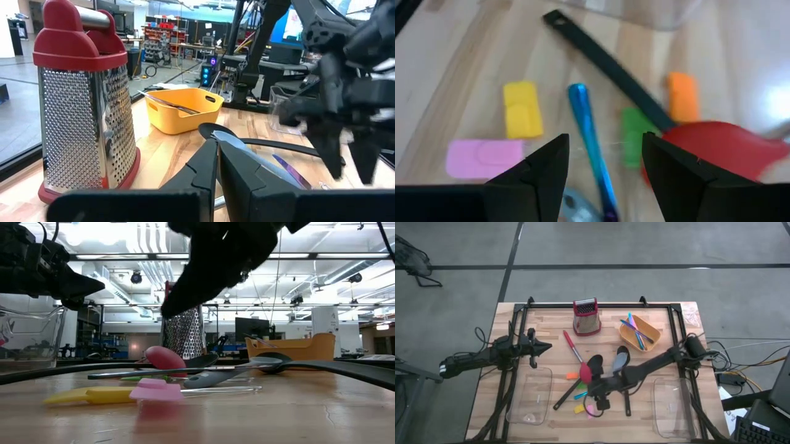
**How far do the arm's fingertips sit from the blue stick @ column 587, row 138?
(1) 16.8 cm
(2) 8.0 cm**
2

